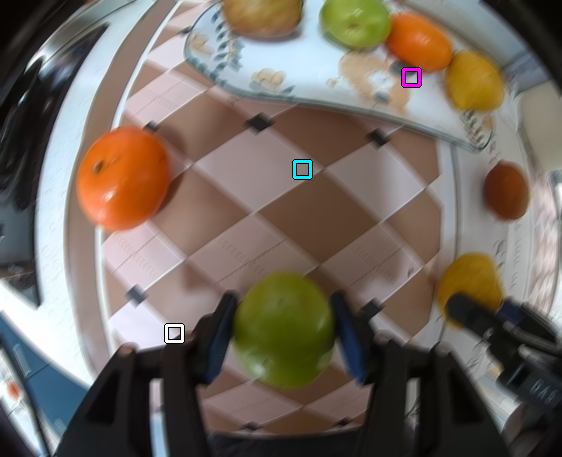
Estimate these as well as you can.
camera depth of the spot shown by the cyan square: 0.128 meters
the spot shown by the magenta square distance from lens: 0.122 meters
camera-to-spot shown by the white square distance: 0.127 meters
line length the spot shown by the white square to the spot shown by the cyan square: 0.140 meters
